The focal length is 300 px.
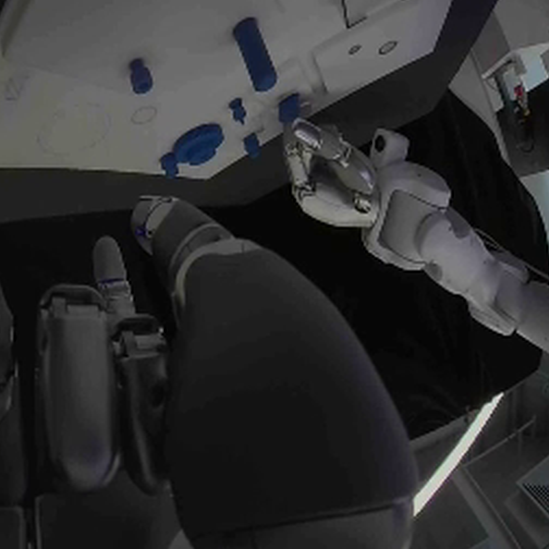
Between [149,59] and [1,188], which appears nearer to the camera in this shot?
[149,59]

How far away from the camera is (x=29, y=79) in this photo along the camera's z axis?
0.115 metres

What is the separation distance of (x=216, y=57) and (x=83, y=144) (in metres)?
0.133

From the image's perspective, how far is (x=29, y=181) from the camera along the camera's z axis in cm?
20.7

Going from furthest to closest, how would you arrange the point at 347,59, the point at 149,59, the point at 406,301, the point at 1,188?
the point at 406,301 → the point at 347,59 → the point at 1,188 → the point at 149,59

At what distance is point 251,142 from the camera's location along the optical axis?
15.13 inches

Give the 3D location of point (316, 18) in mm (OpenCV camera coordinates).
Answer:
(45, -165, 210)

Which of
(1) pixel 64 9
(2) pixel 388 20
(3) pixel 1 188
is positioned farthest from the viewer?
(2) pixel 388 20

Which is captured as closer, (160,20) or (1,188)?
(160,20)

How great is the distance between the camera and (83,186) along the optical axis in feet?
0.923

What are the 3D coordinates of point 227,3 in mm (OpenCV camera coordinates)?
(-18, -124, 140)

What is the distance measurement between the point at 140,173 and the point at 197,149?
0.083m

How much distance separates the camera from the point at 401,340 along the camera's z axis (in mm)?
1160

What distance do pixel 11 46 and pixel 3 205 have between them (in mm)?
209

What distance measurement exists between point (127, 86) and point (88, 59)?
0.039 meters

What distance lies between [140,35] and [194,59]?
1.88 inches

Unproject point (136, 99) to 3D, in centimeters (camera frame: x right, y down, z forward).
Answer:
(-10.2, -11.4, 19.6)

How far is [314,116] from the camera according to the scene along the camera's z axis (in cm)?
42.9

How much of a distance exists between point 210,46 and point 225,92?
0.093 m

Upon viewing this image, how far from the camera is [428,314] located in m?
1.200

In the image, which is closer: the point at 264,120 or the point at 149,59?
the point at 149,59

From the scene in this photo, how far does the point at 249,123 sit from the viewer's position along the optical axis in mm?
350

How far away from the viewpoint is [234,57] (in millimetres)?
190
